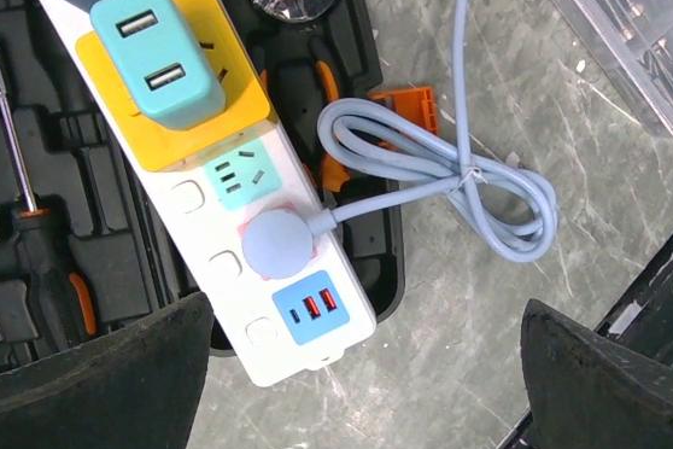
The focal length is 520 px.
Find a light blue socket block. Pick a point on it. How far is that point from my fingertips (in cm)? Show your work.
Where the fingertips would meet: pixel (365, 307), depth ~ 14.9 cm
Light blue socket block: pixel (183, 103), depth ~ 17.1 cm
Ahead = object depth - fingertip depth = 17.1 - 14.9 = 2.2 cm
Right of the fingertips ~ -6.1 cm
Down from the fingertips ~ -6.4 cm
Total distance = sqrt(ahead**2 + right**2 + down**2) = sqrt(2.2**2 + (-6.1)**2 + (-6.4)**2) = 9.1 cm
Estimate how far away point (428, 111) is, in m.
0.34
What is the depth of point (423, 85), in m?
0.34
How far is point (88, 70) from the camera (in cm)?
20.7
